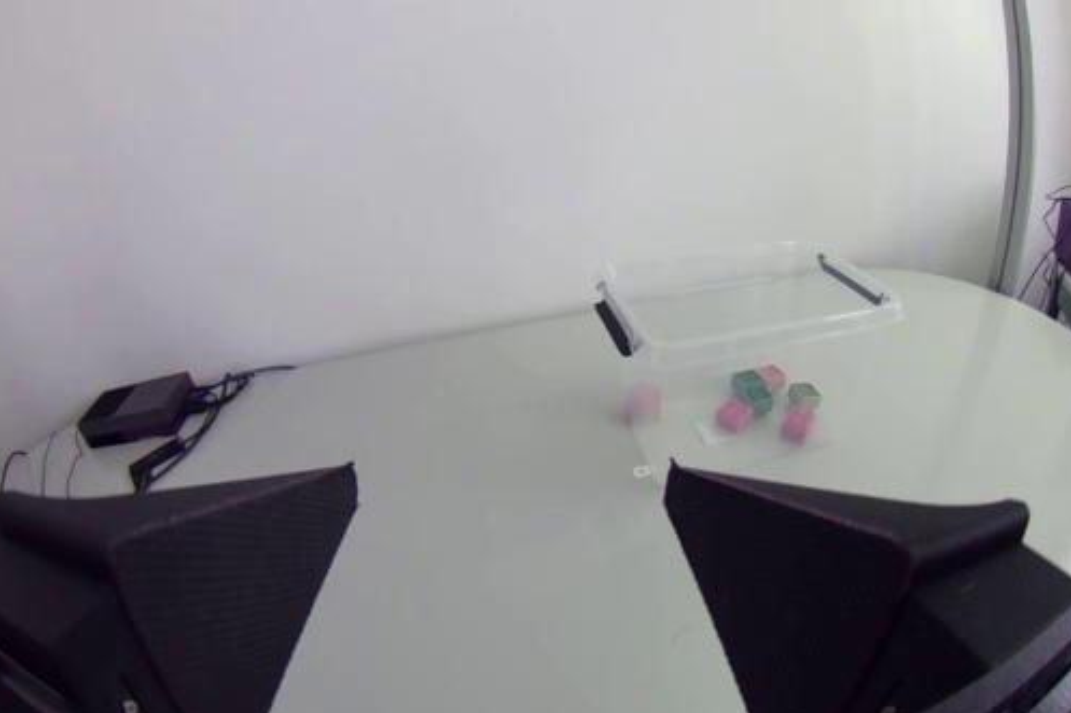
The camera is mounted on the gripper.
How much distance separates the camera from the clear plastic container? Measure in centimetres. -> 53.0cm.
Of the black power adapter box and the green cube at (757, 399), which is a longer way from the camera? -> The black power adapter box.
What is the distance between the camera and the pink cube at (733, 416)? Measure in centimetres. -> 43.6cm.
